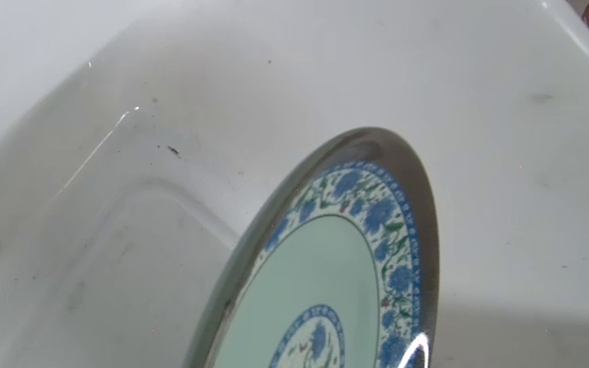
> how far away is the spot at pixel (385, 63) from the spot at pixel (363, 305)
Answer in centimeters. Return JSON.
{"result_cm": 9}
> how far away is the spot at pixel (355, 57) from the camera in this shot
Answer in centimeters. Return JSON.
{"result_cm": 20}
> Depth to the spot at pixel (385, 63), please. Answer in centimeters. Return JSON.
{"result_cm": 19}
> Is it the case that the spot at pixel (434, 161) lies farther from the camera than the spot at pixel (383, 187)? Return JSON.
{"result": true}
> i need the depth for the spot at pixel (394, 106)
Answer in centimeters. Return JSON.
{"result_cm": 21}
